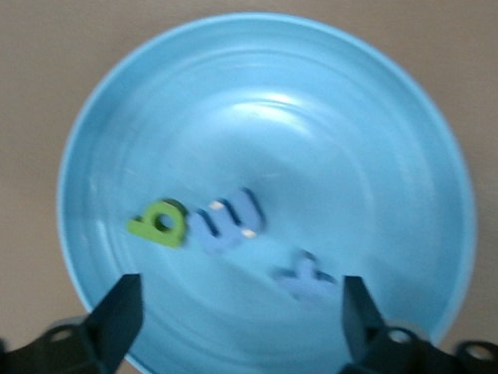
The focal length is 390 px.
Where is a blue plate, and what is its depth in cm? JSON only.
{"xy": [362, 122], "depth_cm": 18.7}
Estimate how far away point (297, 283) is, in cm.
20.6
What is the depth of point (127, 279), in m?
0.144
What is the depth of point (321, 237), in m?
0.202
